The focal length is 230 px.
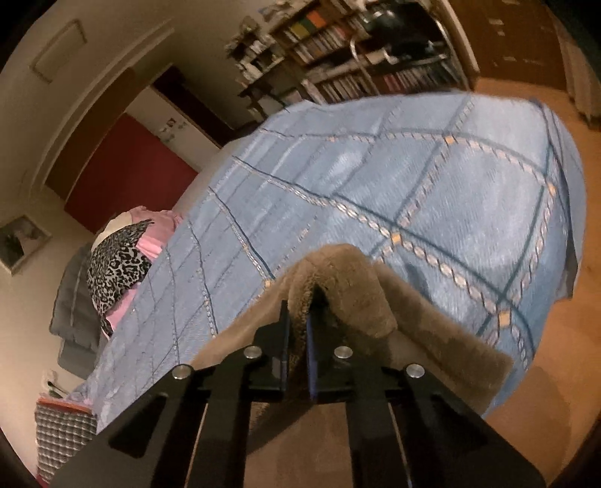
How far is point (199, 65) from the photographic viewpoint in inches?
114.40

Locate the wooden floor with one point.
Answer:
[564,375]

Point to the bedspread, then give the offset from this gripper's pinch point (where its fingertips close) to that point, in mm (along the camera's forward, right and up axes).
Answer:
(413, 187), offset (72, 114, 97)

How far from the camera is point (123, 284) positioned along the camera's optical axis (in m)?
0.976

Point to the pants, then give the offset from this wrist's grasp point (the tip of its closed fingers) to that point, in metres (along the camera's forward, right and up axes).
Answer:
[349, 285], offset (-0.019, 0.025, 0.018)

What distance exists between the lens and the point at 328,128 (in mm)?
433

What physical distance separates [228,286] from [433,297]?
1.022 feet

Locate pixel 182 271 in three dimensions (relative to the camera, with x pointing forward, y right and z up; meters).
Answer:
(0.568, -0.309, -0.063)

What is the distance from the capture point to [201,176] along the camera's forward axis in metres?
2.335

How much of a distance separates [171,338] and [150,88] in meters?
4.285

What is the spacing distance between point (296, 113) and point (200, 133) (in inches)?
141.53

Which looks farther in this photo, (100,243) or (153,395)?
(100,243)

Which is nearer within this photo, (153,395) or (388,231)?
(153,395)

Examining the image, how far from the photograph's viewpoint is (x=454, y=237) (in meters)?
0.153

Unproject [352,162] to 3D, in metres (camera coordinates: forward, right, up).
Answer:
(0.306, 0.079, 0.122)

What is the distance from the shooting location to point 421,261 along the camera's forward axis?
16.8 centimetres

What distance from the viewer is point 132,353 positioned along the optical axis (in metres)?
0.549

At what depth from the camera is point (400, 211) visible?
0.201 m

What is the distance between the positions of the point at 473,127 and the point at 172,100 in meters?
4.822

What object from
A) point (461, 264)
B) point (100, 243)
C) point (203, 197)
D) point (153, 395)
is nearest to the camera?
point (153, 395)
